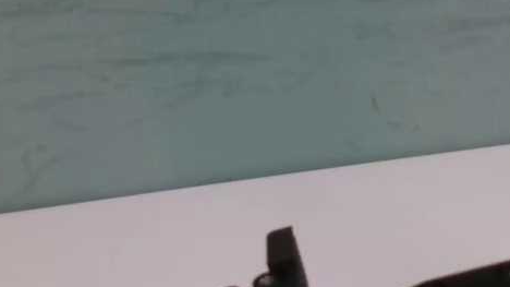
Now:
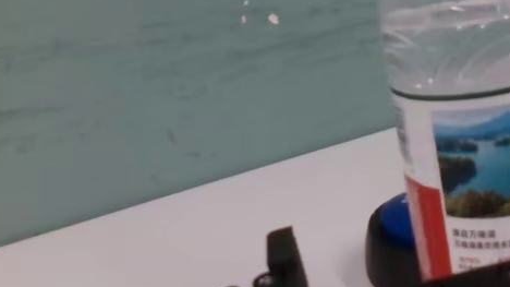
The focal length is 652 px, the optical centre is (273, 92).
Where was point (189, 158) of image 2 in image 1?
[389, 129]
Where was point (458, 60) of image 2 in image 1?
out of view
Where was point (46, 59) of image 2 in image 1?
[262, 5]
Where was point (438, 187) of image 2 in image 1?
out of view
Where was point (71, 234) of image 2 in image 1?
[263, 187]
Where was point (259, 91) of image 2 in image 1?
[478, 67]
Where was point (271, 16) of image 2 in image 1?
out of view
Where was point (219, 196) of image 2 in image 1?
[420, 176]
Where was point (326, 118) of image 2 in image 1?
out of view
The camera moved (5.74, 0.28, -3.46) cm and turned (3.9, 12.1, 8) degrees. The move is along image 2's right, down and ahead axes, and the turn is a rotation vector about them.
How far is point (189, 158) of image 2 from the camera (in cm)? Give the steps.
Match in image 1: (389, 129)
Lens distortion: small
With the camera's turn undone = (389, 129) rotated by (-3.9, -12.1, -8) degrees = (258, 166)
Disparity in x = 258 - 189 = 69 px
Pixels from centre = 258 - 273 = -15 px
Depth = (focal length × move right - pixels from centre × move ahead) / disparity = (652 × 5.74 - (-15) × (-3.46)) / 69 = (3742.48 - 51.9) / 69 = 3690.58 / 69 = 53.5 cm
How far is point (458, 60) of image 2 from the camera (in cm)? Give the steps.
Match in image 1: out of view, so can't triangulate
Depth ≈ 22.7 cm
